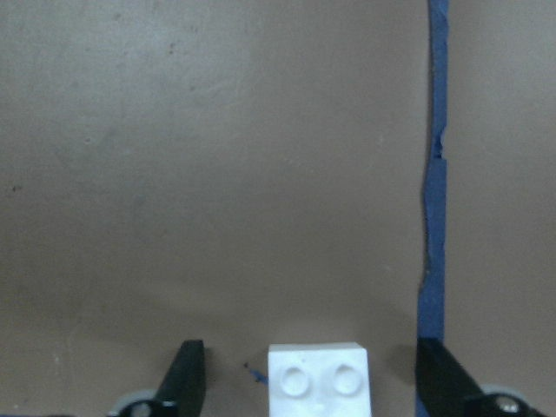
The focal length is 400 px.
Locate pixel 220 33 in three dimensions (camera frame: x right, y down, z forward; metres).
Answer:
(-0.026, -0.071, 0.165)

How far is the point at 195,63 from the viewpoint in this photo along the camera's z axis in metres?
0.164

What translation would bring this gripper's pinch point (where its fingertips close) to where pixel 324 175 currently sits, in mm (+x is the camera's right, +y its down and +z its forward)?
(6, -72, 1)

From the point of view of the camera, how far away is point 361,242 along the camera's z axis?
0.158m

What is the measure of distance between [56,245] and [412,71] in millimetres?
158

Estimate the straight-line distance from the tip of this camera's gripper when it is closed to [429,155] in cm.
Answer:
9.4

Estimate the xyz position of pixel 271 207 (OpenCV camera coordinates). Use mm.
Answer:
(-5, 1, 159)

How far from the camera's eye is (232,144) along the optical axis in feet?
0.528

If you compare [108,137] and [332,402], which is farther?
[108,137]

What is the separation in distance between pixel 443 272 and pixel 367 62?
9.0 centimetres

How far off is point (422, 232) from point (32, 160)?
0.157 m

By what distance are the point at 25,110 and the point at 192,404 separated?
0.130 meters

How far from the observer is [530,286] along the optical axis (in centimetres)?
15.9

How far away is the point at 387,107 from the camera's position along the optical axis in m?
0.164

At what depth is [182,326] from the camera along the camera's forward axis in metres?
0.154

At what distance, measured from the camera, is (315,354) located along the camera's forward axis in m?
0.134

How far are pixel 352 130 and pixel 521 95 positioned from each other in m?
0.073

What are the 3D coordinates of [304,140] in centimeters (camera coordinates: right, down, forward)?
(0.9, -2.6, 16.2)

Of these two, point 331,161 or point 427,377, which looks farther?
point 331,161

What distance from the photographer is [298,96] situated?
16.3 centimetres

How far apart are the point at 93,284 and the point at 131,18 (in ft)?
0.356

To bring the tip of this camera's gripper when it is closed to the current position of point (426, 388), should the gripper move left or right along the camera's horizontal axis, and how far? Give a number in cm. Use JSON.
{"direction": "right", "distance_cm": 3.9}

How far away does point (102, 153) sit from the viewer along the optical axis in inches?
6.27

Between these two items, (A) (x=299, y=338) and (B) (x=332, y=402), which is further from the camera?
(A) (x=299, y=338)
